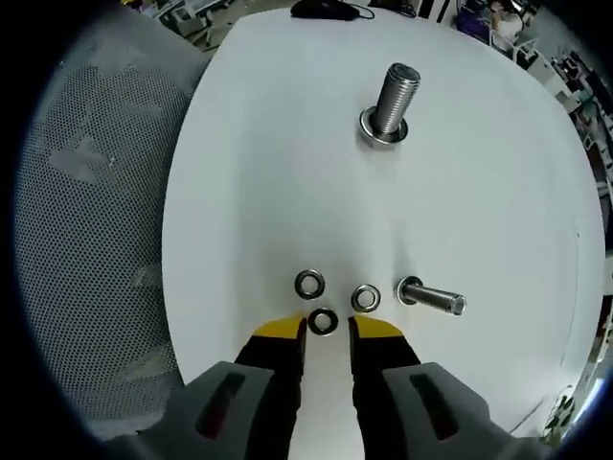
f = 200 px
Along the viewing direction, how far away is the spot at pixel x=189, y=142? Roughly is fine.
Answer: Roughly 15 centimetres.
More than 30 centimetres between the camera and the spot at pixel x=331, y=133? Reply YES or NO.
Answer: NO.
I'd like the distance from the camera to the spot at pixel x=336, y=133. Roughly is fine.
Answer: Roughly 14 centimetres.
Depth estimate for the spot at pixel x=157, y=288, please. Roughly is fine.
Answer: Roughly 14 centimetres.
